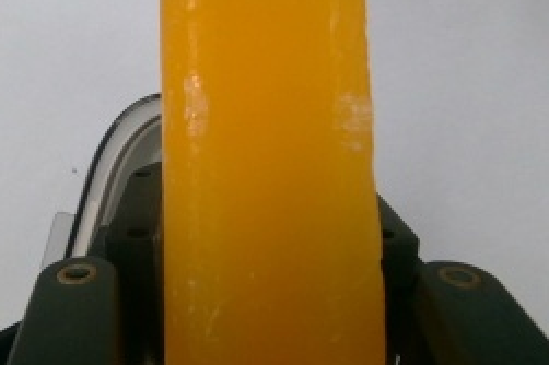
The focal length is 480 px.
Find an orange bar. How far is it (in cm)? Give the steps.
Pixel: (272, 228)
Edge pixels: (165, 215), (375, 212)
Apparent size = sqrt((375 - 165)^2 + (215 - 212)^2) = 210 px
Physical size: about 3.4 cm
Distance = focal length * physical size / apparent size = 480 * 3.4 / 210 = 7.8 cm
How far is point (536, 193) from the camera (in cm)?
20.9
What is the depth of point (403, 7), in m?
0.222
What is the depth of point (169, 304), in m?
0.077
